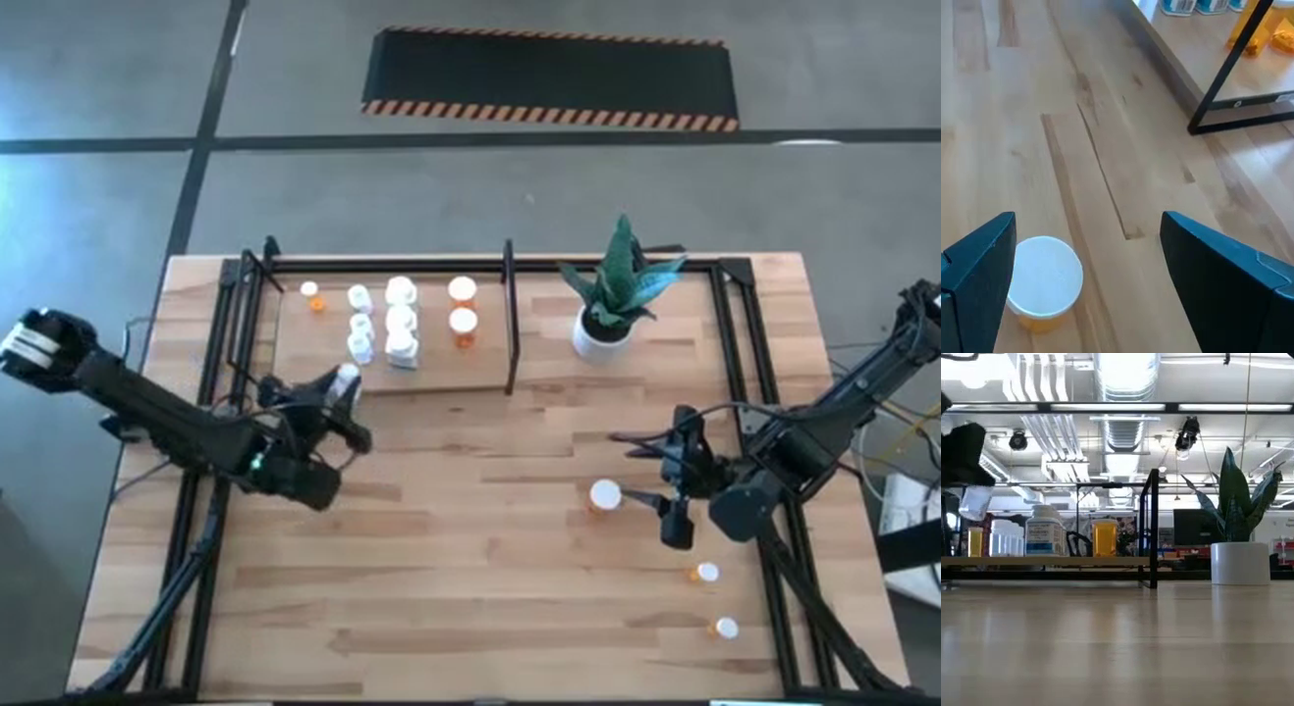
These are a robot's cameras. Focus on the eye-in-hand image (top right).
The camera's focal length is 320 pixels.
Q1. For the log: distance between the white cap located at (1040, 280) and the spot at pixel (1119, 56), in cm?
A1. Just about 33 centimeters.

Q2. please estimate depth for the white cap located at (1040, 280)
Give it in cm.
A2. 17 centimeters or so.

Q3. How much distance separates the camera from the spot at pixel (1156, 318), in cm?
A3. Roughly 23 centimeters from the viewpoint.

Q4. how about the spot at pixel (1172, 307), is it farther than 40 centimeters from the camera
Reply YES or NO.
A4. NO

